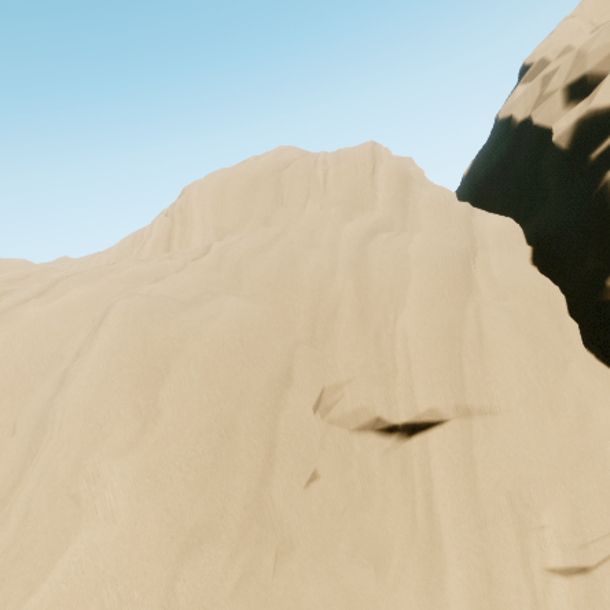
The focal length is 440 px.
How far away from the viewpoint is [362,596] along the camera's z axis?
7.53 meters

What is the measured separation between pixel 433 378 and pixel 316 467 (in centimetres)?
281

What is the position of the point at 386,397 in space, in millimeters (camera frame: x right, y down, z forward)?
(1550, 1757, 9030)

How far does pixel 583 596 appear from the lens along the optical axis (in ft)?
27.0

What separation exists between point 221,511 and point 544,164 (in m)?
12.4

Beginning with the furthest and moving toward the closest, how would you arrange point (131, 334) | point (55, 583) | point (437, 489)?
1. point (437, 489)
2. point (131, 334)
3. point (55, 583)

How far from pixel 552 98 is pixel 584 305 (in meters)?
6.20

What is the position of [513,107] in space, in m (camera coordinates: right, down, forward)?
(7.25, -6.99, 15.44)

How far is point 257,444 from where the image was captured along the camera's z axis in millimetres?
7465

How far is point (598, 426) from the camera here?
30.5 ft

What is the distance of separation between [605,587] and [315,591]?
488 cm

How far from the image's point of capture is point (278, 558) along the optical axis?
7.26 metres

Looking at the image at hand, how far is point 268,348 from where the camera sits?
862cm

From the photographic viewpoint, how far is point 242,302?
9.02 meters

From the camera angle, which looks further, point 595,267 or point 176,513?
point 595,267

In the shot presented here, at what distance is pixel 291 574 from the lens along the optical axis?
7.20 meters

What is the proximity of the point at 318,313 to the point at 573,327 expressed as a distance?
6052mm

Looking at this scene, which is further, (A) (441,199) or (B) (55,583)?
(A) (441,199)

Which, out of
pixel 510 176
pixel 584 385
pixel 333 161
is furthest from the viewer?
pixel 510 176

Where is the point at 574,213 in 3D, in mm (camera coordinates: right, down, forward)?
(6717, -2366, 11459)

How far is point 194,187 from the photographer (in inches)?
527

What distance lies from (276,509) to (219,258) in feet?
18.6

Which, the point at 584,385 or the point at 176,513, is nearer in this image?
the point at 176,513
